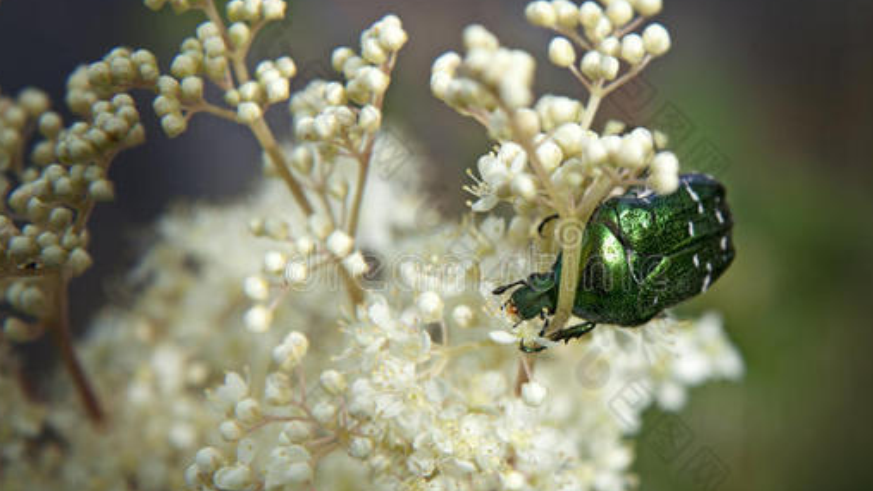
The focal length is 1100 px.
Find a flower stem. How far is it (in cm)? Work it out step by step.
Pixel: (74, 359)
Edges: (57, 286), (95, 422)
Size in pixels = √((95 − 57)² + (422 − 286)²) = 141 px
Actual size ≈ 1.1 cm
Depth = focal length × actual size ÷ size in pixels = 1100 × 1.1 ÷ 141 = 8.6 cm
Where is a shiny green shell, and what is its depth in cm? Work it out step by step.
Pixel: (643, 255)
Edges: (522, 317), (727, 211)
Size in pixels = √((727 − 522)² + (317 − 211)²) = 231 px
Actual size ≈ 1.6 cm
Depth = focal length × actual size ÷ size in pixels = 1100 × 1.6 ÷ 231 = 7.6 cm
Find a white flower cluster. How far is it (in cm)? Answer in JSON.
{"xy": [560, 123], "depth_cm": 7.6}
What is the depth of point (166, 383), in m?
0.10
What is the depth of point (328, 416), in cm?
7.8
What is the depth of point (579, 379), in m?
0.10
